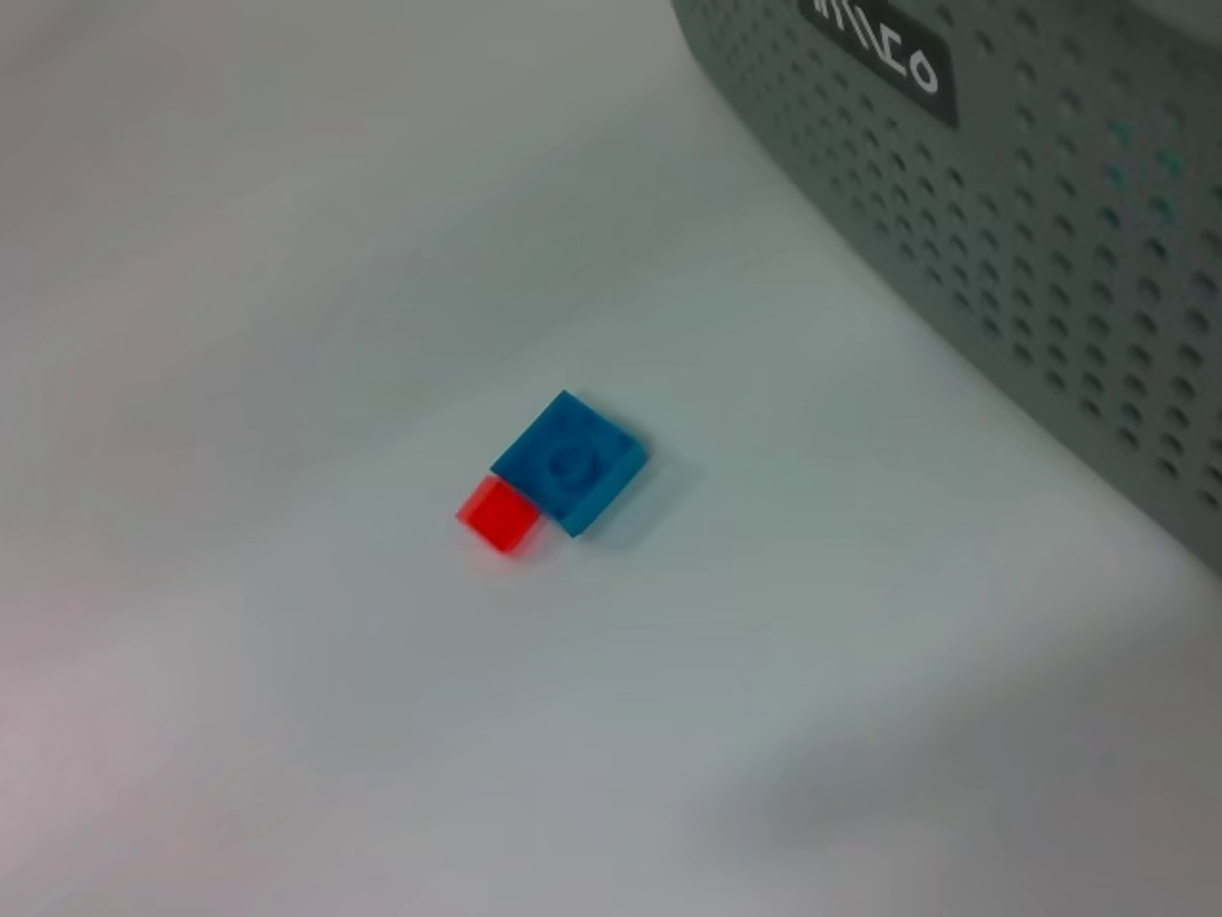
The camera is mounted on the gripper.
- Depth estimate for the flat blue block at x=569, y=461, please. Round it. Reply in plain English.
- It's 0.33 meters away.
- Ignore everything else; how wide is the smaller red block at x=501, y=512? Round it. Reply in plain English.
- 0.02 meters wide.
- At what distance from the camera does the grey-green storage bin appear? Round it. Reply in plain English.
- Maybe 0.22 meters.
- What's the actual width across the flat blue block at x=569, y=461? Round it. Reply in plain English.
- Close to 0.03 meters.
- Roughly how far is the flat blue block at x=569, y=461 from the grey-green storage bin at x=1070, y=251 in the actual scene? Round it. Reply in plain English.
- Roughly 0.15 meters in a straight line.
